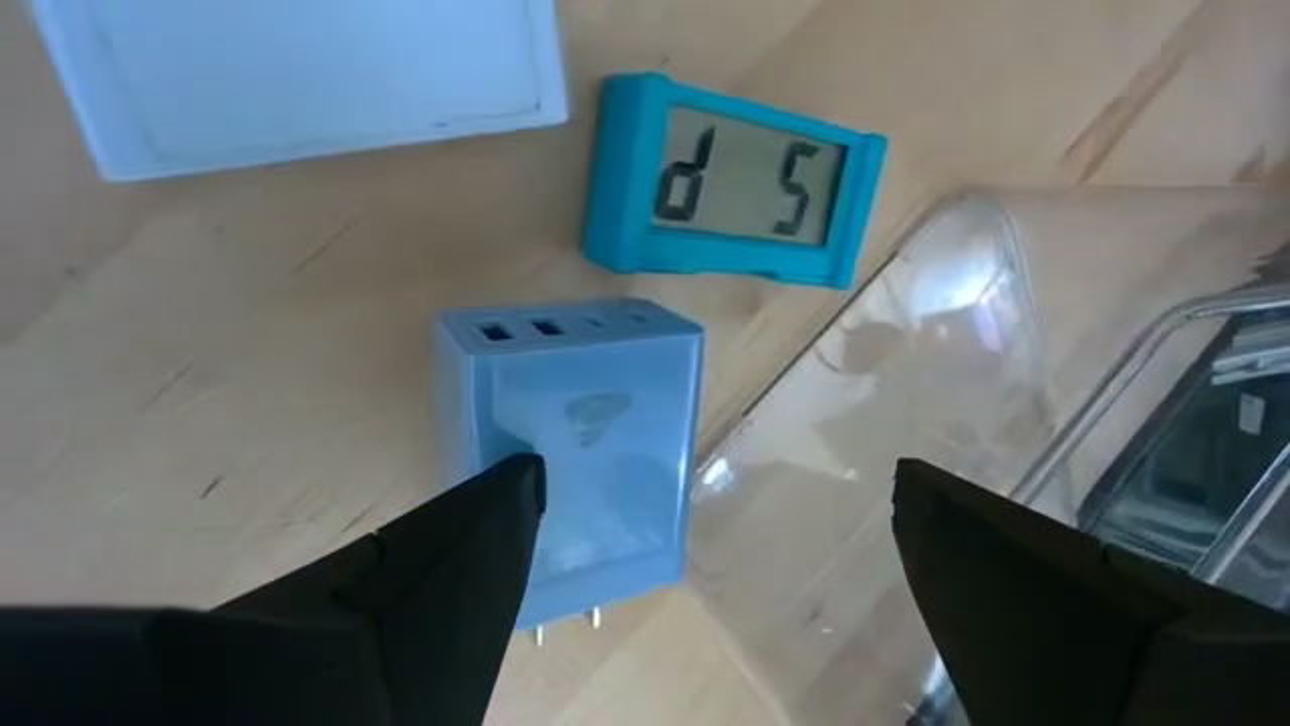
Before I pick it up, is the teal digital clock wider than 50 millimeters?
A: Yes
B: No
B
I'm trying to tell which is farther from the camera, the pale blue charger block or the teal digital clock.
A: the pale blue charger block
B: the teal digital clock
B
